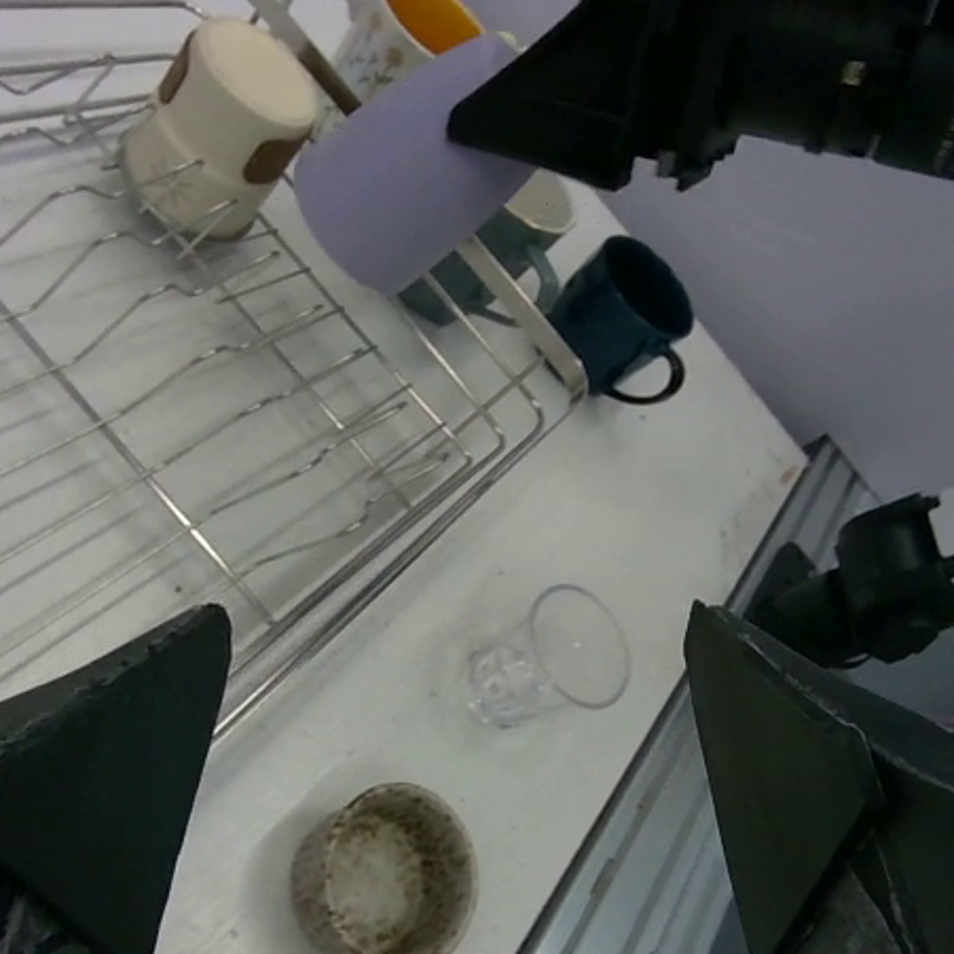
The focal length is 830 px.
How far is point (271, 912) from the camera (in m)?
0.336
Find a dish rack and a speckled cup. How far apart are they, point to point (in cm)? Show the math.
Dish rack: pixel (87, 422), depth: about 38.4 cm
Speckled cup: pixel (383, 872), depth: about 36.6 cm
Gap across the image: about 24.7 cm
Depth gap = 38.4 - 36.6 = 1.8 cm
Distance = sqrt(gap across the image^2 + depth gap^2) = sqrt(24.7^2 + 1.8^2) = 24.8 cm
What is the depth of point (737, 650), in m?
0.117
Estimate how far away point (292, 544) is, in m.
0.419
